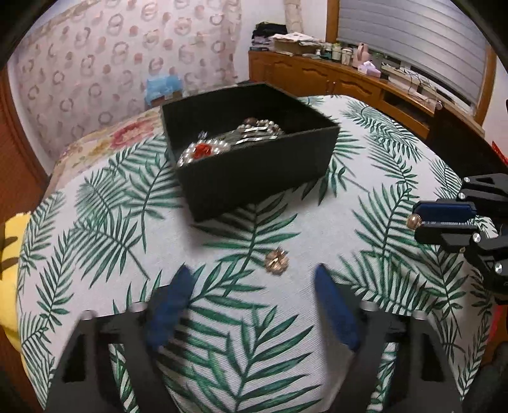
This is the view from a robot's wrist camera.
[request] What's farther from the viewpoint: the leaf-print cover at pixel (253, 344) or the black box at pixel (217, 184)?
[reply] For the leaf-print cover at pixel (253, 344) versus the black box at pixel (217, 184), the deeper object is the black box.
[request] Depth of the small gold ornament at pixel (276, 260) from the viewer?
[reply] The small gold ornament at pixel (276, 260) is at a depth of 12.7 centimeters.
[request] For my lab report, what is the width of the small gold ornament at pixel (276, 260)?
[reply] The true width of the small gold ornament at pixel (276, 260) is 1.7 centimeters.
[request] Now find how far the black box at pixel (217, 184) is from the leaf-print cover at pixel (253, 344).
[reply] The estimated distance from the black box at pixel (217, 184) to the leaf-print cover at pixel (253, 344) is 10.2 centimeters.
